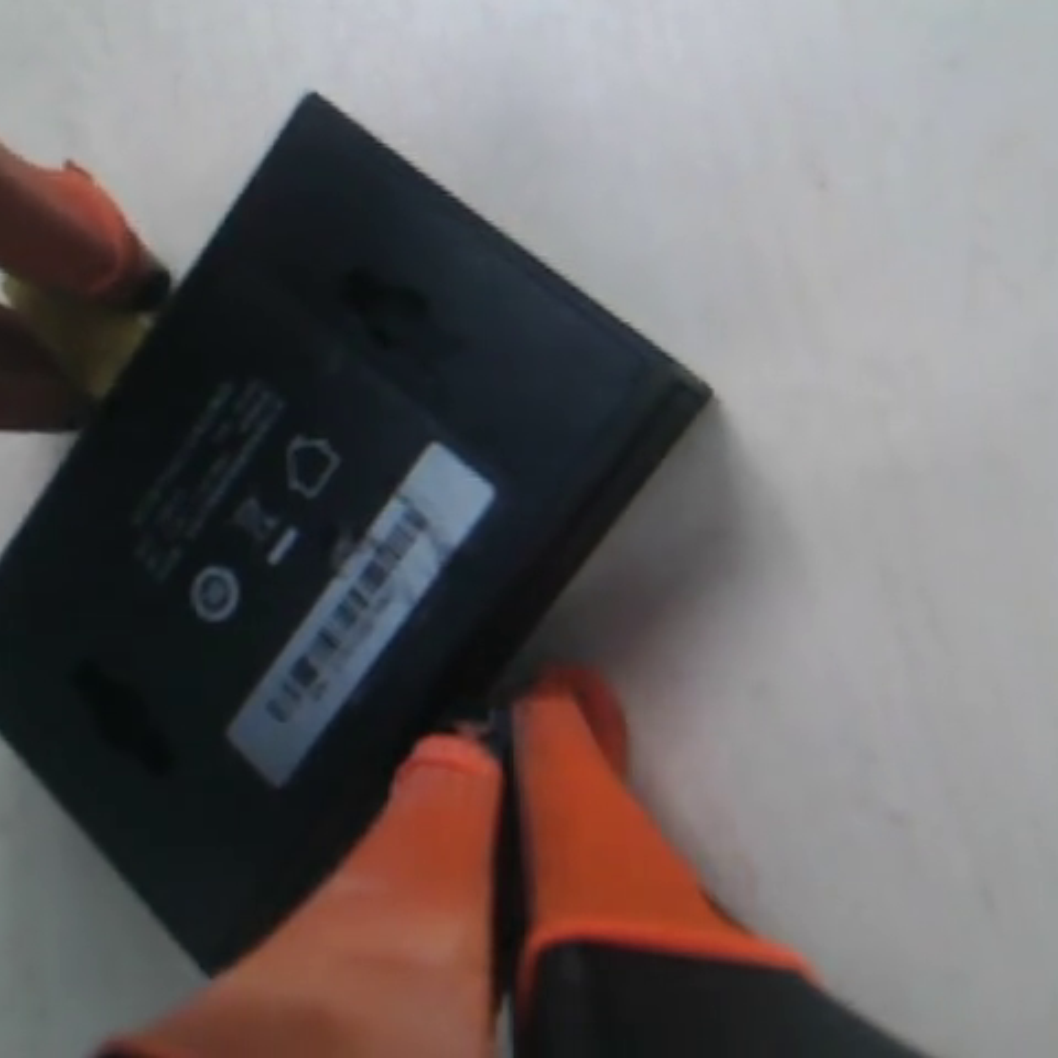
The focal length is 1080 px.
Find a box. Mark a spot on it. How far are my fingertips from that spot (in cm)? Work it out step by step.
Where the fingertips would meet: at (510, 772), depth ≈ 12.0 cm
Box: at (298, 552), depth ≈ 11.5 cm
Ahead = object depth - fingertip depth = 11.5 - 12.0 = -0.5 cm
Right of the fingertips ≈ -2.2 cm
Down from the fingertips ≈ -2.5 cm
Straight-line distance = √(ahead² + right² + down²) = √((-0.5)² + (-2.2)² + (-2.5)²) = 3.4 cm
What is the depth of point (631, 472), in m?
0.112
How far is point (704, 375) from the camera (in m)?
0.130
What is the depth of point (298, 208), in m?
0.118
